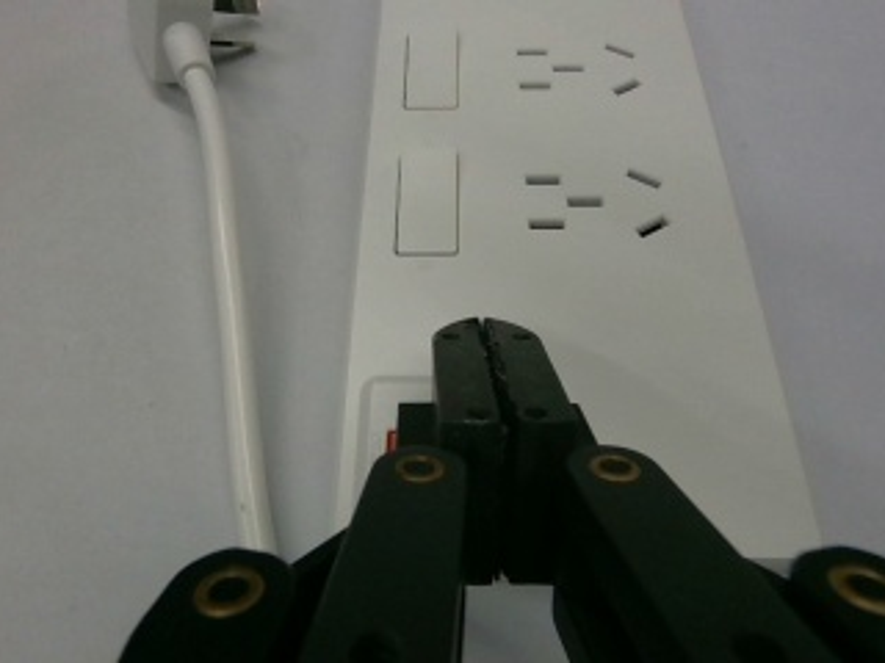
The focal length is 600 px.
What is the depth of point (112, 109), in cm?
18.7
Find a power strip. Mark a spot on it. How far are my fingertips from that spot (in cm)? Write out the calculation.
Where the fingertips would meet: pixel (475, 366), depth ≈ 11.2 cm
Power strip: pixel (551, 219), depth ≈ 13.4 cm
Forward = object depth − fingertip depth = 13.4 − 11.2 = 2.2 cm
Right of the fingertips ≈ 1.9 cm
Down from the fingertips ≈ -3.1 cm
Total distance = √(forward² + right² + down²) = √(2.2² + 1.9² + (-3.1)²) = 4.2 cm
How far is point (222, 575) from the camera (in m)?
0.06
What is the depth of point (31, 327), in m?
0.15
